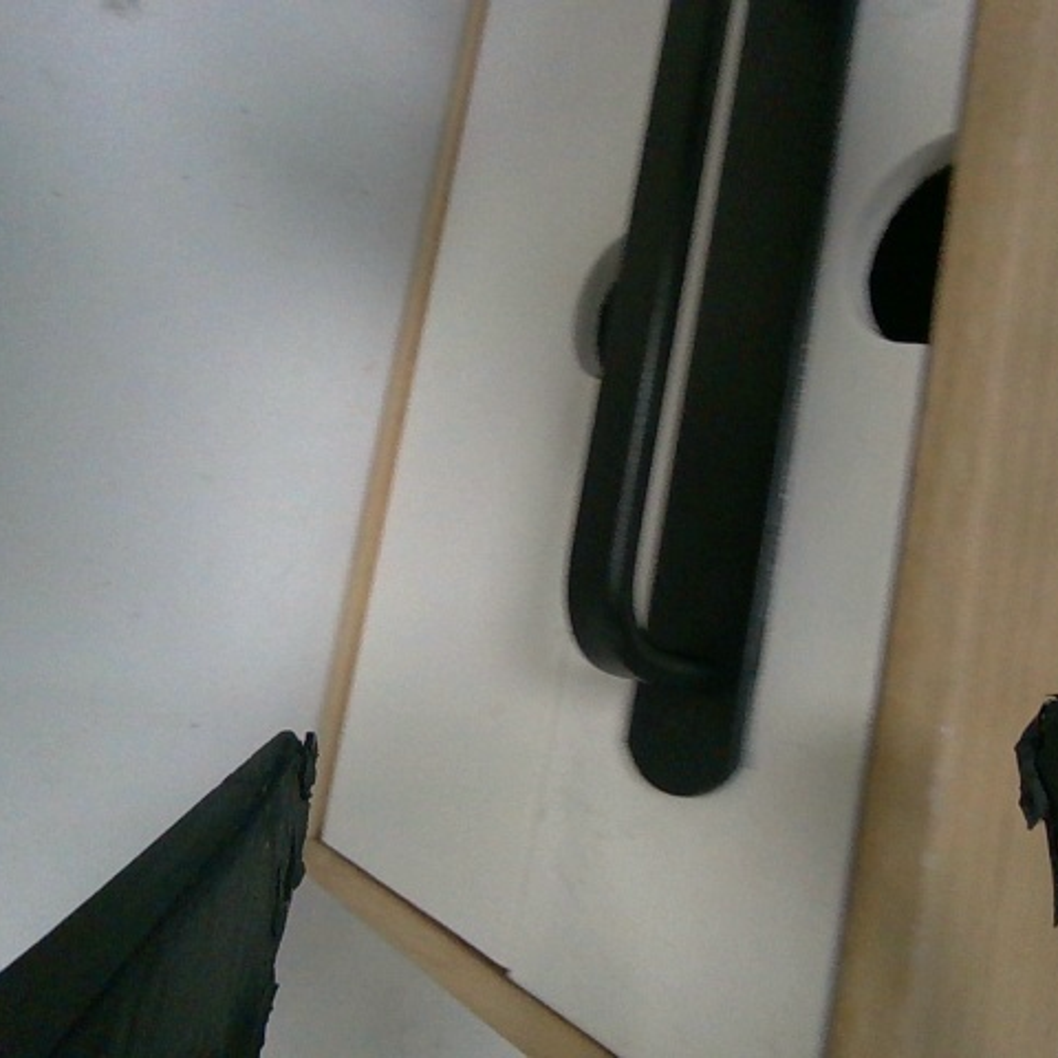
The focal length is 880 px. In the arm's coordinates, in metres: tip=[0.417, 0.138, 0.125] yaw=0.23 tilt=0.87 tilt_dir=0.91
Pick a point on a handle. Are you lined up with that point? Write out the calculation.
Handle: at (642, 307)
Spot straight below the gripper: (89, 597)
Offset right in the image ≈ 0.051 m
Offset up in the image ≈ 0.066 m
Image right, in the arm's axes = (cos(yaw), sin(yaw)) = (cos(0.23), sin(0.23)) = (0.974, 0.228)
Image up, in the arm's axes = (-sin(yaw), cos(yaw)) = (-0.228, 0.974)
Move = offset right * image right + offset up * image up = 0.051 * (0.974, 0.228) + 0.066 * (-0.228, 0.974) = (0.035, 0.076) m
New position = tip + move = (0.417, 0.138) + (0.035, 0.076) = (0.452, 0.214) m
Distance to move = sqrt(0.035^2 + 0.076^2) = 0.084 m
Lined up (within 0.02 m)? 0.084 >= 0.02, so no
